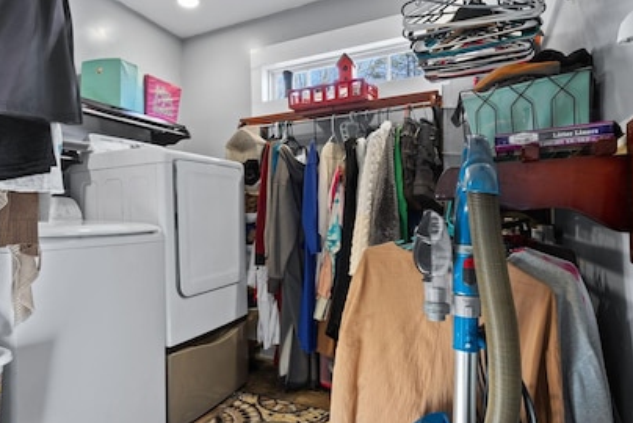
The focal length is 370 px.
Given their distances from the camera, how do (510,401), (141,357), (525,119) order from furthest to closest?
1. (141,357)
2. (525,119)
3. (510,401)

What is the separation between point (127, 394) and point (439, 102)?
7.17 ft

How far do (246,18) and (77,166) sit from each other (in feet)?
5.38

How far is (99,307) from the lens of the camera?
4.55 feet

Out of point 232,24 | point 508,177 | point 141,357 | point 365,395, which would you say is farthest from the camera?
point 232,24

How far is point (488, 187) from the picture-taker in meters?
0.53

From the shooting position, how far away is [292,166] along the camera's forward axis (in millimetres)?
2159

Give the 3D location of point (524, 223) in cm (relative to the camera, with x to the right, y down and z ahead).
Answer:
(69, 4, 137)

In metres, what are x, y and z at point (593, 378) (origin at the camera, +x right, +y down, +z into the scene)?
(0.46, 0.28, 0.70)

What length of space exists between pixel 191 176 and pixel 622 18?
5.49 feet

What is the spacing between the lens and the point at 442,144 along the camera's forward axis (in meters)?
2.23

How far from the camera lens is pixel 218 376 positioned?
2020 millimetres

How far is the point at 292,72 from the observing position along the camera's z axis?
9.14ft

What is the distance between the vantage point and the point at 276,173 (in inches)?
83.4

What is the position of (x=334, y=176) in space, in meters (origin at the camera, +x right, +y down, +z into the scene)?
(0.08, -0.19, 2.04)

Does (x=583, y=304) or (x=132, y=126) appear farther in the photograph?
(x=132, y=126)

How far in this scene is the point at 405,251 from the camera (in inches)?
35.1

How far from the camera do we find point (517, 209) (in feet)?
2.17

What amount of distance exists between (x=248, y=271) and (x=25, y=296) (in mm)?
1475

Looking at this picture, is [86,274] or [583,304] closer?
[583,304]

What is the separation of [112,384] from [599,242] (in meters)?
1.69

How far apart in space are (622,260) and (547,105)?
45 cm

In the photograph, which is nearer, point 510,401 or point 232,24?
point 510,401
